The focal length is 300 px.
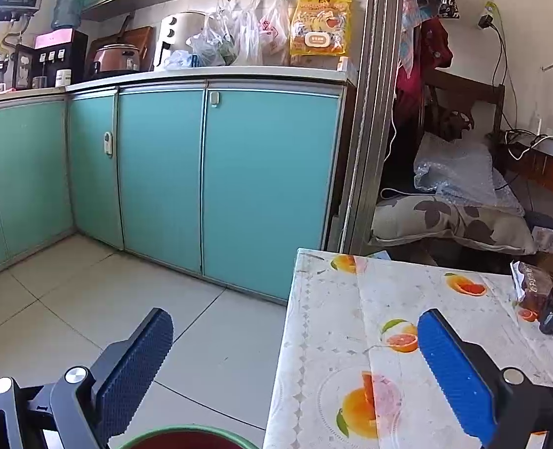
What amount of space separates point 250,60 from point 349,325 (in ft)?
3.378

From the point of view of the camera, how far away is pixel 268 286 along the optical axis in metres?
1.015

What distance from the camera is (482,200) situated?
671mm

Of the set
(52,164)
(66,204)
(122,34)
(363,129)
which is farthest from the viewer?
(122,34)

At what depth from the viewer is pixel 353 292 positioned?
0.358 meters

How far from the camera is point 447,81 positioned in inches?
38.83

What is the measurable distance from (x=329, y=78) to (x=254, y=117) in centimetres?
24.9

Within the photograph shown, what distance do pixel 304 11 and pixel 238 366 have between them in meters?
1.355

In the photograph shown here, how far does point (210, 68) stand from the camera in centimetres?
79.9

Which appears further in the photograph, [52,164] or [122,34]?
[122,34]

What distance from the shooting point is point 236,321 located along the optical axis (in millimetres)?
945

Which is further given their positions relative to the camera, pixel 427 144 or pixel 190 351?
pixel 427 144

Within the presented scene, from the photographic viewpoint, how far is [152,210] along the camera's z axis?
3.567 feet

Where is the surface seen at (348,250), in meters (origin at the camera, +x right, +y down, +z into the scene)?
(0.148, 0.054, 0.615)

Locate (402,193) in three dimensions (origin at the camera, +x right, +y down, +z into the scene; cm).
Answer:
(35.2, -8.7, 79.2)

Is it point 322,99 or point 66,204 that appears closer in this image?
point 322,99

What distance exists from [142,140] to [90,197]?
46.6cm

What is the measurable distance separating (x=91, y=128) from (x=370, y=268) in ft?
4.049

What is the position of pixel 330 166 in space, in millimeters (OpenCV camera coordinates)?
(146, -159, 804)

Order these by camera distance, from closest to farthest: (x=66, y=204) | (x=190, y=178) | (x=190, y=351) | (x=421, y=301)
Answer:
(x=421, y=301) → (x=190, y=351) → (x=190, y=178) → (x=66, y=204)

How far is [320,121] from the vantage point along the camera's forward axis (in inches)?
30.47

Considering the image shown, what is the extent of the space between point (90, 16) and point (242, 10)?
1.106 metres

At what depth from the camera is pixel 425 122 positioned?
3.427ft
